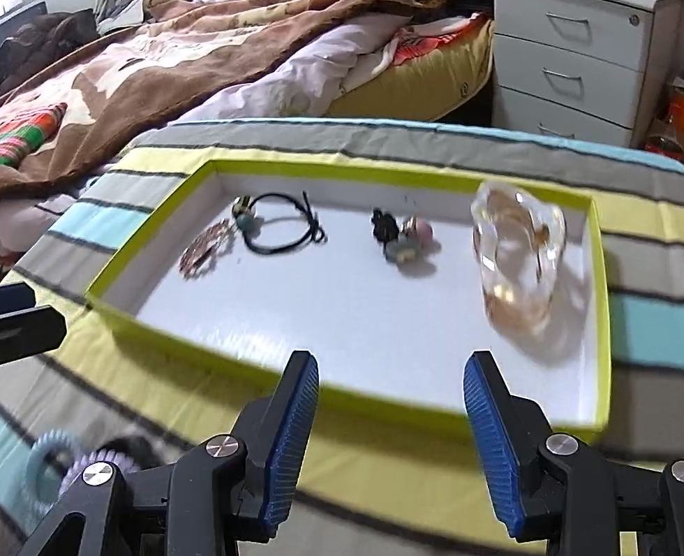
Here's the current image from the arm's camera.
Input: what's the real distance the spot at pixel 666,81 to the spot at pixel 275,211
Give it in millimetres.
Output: 1154mm
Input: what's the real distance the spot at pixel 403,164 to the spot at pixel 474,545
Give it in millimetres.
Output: 269mm
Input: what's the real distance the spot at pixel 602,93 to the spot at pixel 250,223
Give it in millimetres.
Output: 855mm
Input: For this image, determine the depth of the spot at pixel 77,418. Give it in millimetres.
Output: 206mm
